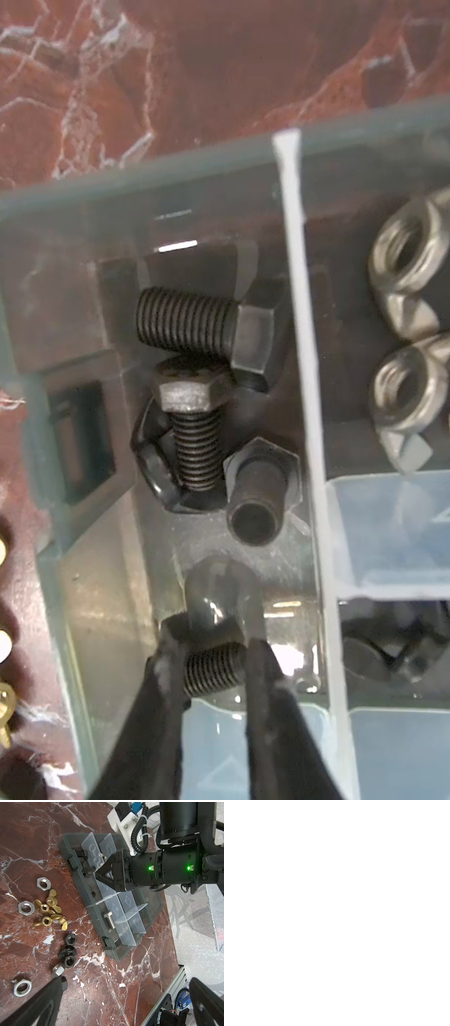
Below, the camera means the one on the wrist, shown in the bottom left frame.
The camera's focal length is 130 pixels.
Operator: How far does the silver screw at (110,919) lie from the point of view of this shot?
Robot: The camera sees the silver screw at (110,919) at a depth of 36.0 cm.
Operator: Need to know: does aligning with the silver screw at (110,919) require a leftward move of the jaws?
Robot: yes
